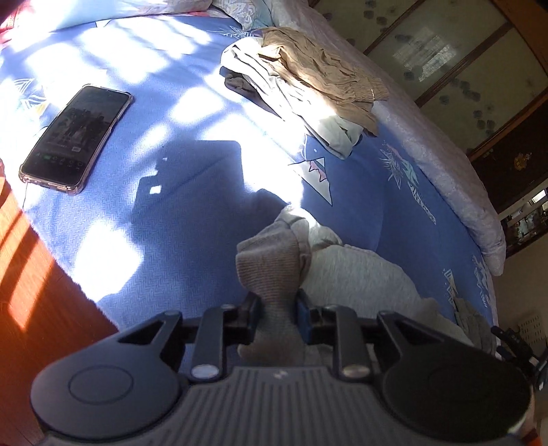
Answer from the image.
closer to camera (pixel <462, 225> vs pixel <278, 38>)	Pixel <278, 38>.
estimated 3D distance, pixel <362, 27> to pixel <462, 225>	1854mm.
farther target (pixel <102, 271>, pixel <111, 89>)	Pixel <111, 89>.
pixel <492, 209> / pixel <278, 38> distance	1216mm.
